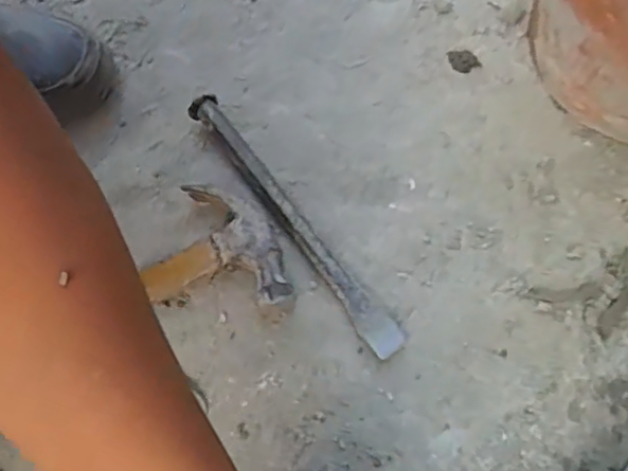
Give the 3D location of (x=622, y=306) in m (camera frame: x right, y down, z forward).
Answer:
(0.214, 0.049, 0.438)

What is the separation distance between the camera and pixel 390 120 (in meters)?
0.48

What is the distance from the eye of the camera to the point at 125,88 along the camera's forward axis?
531 millimetres

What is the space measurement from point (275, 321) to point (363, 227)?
9.2cm

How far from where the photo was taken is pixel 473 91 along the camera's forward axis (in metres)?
0.50

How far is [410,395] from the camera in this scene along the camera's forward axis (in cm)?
40.4

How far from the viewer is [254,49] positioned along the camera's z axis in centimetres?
51.0

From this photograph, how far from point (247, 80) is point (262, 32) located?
0.165 feet

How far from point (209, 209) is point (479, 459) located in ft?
0.82

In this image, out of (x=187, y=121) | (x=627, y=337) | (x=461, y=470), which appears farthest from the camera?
(x=187, y=121)

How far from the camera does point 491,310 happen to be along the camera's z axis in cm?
42.6

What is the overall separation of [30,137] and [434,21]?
1.289 ft

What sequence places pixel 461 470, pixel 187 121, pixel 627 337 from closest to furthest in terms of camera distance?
pixel 461 470, pixel 627 337, pixel 187 121

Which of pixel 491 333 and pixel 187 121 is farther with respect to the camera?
pixel 187 121

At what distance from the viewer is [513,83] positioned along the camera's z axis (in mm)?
505

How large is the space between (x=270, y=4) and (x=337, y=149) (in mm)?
160

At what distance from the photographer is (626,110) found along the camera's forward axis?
0.44 meters

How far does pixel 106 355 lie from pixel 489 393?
0.27 m

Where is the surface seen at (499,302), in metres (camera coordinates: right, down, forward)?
(0.127, 0.046, 0.428)

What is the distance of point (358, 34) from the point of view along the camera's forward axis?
515 mm

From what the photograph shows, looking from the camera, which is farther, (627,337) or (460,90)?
(460,90)

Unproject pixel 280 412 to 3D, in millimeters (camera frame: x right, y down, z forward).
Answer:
(-22, 112, 394)

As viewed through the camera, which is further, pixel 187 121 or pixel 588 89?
pixel 187 121
